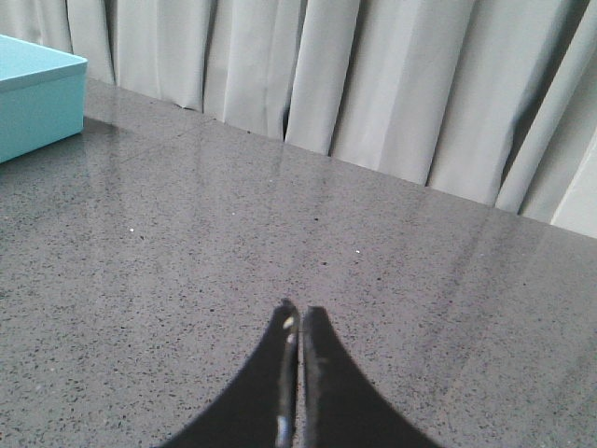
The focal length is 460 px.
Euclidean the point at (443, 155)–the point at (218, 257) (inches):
16.3
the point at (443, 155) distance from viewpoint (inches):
28.2
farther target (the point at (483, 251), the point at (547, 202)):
point at (547, 202)
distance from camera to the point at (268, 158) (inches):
28.0
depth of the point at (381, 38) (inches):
26.5
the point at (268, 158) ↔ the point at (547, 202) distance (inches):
16.8
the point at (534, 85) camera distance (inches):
24.6
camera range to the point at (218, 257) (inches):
18.7
